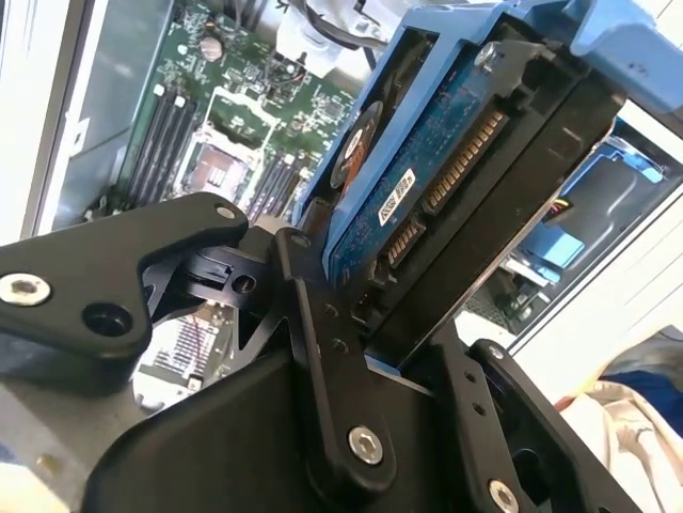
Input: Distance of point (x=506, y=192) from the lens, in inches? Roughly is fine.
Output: 3
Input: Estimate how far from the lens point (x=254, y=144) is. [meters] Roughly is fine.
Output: 0.45
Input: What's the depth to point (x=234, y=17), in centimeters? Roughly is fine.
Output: 40
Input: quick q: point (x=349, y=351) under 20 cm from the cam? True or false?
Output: True.
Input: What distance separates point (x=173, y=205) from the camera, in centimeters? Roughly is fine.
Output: 10
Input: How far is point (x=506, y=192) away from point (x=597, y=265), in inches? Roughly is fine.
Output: 12
